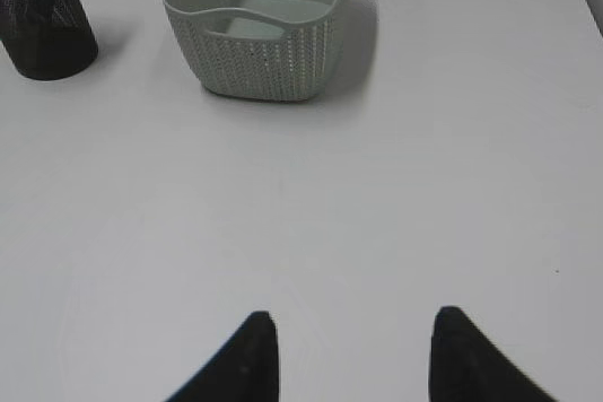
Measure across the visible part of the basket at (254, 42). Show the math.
Real size ≈ 13.7 cm
Edge pixels: (178, 44), (341, 44)
Size in the image = 341 − 178 = 163 px
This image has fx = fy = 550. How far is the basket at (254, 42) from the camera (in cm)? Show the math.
Depth = focal length × real size / size in the image = 550 × 13.7 / 163 = 46.2 cm
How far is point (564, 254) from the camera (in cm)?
41.6
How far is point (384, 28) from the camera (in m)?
0.588
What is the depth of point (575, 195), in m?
0.452
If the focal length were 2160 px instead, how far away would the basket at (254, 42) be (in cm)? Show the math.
Depth = focal length × real size / size in the image = 2160 × 13.7 / 163 = 181.5 cm
